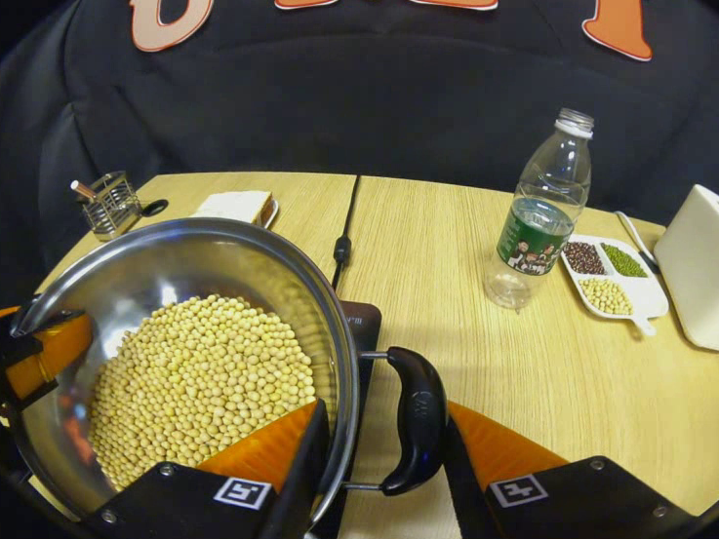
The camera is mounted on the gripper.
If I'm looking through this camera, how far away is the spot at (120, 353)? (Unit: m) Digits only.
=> 0.201
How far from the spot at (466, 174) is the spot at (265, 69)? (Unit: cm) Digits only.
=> 46.7
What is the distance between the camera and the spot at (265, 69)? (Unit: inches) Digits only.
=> 18.0
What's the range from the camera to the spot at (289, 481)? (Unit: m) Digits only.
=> 0.073
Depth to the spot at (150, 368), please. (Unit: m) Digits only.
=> 0.194
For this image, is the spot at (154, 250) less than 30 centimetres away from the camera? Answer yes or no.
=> Yes.
